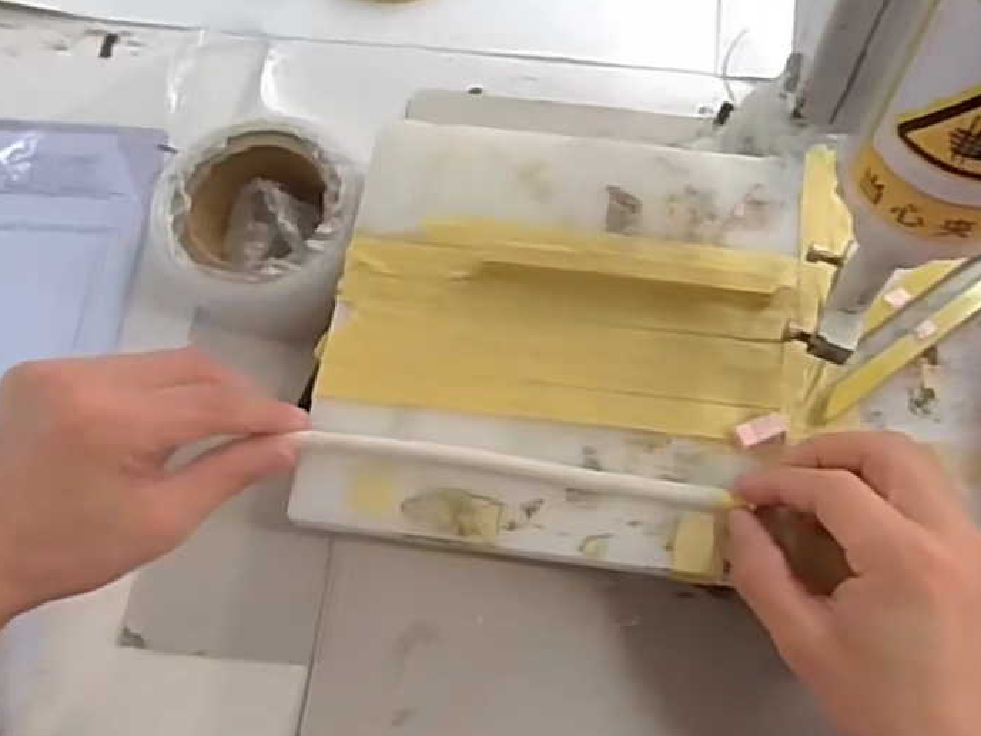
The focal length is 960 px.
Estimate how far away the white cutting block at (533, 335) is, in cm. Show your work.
Edges: (338, 283), (817, 374)
True size ~ 21.8 cm
Size in pixels = sqrt((817 - 338)**2 + (374 - 283)**2) = 488 px
Depth = focal length * true size / size in pixels = 960 * 21.8 / 488 = 42.9 cm
